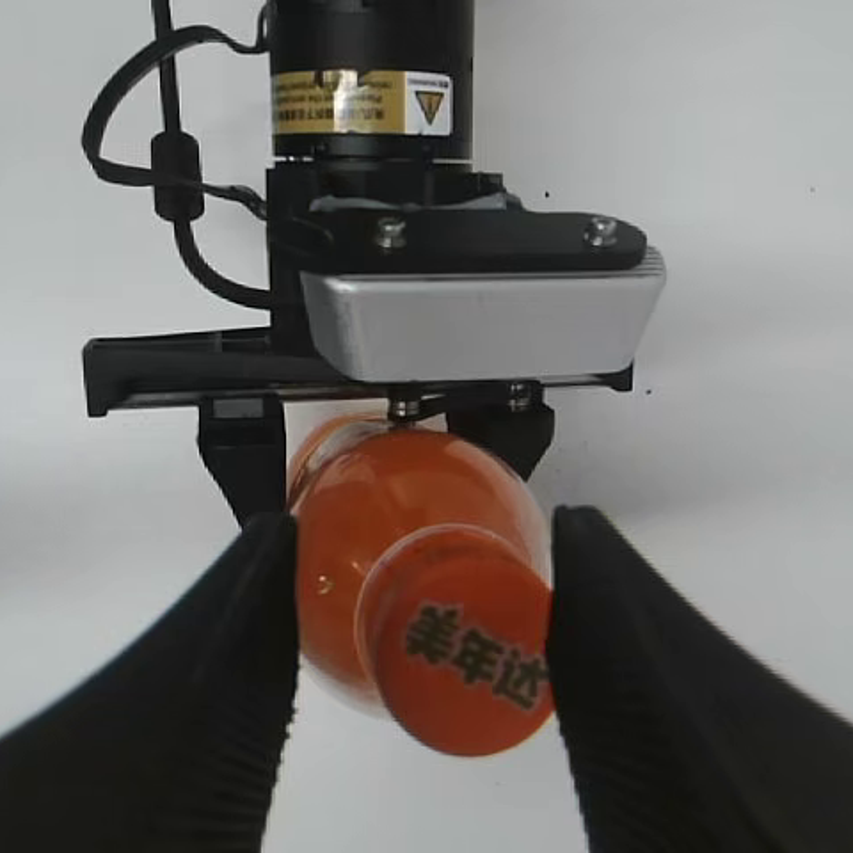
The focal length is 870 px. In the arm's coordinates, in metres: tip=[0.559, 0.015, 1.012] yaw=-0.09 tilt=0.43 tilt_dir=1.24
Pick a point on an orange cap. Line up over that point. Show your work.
Orange cap: at (454, 608)
Going straight down, the gripper lands at: (427, 571)
Offset right in the picture ~ 0.003 m
Offset up in the picture ~ -0.005 m
Picture right, in the arm's axes = (cos(yaw), sin(yaw)) = (cos(-0.09), sin(-0.09)) = (0.996, -0.090)
Picture up, in the arm's axes = (-sin(yaw), cos(yaw)) = (0.090, 0.996)
Move = offset right * picture right + offset up * picture up = 0.003 * (0.996, -0.090) + (-0.005) * (0.090, 0.996) = (0.003, -0.005) m
New position = tip + move = (0.559, 0.015) + (0.003, -0.005) = (0.562, 0.010) m
Distance to move = sqrt(0.003**2 + (-0.005)**2) = 0.006 m
Lined up before moving (within 0.02 m)? 0.006 < 0.02, so yes
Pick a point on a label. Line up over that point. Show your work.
Label: at (315, 102)
Going straight down, the gripper lands at: (427, 571)
Offset right in the picture ~ -0.016 m
Offset up in the picture ~ 0.099 m
Picture right, in the arm's axes = (cos(yaw), sin(yaw)) = (cos(-0.09), sin(-0.09)) = (0.996, -0.090)
Picture up, in the arm's axes = (-sin(yaw), cos(yaw)) = (0.090, 0.996)
Move = offset right * picture right + offset up * picture up = -0.016 * (0.996, -0.090) + 0.099 * (0.090, 0.996) = (-0.007, 0.100) m
New position = tip + move = (0.559, 0.015) + (-0.007, 0.100) = (0.552, 0.115) m
Distance to move = sqrt((-0.007)**2 + 0.100**2) = 0.100 m
Lined up before moving (within 0.02 m)? 0.100 >= 0.02, so no
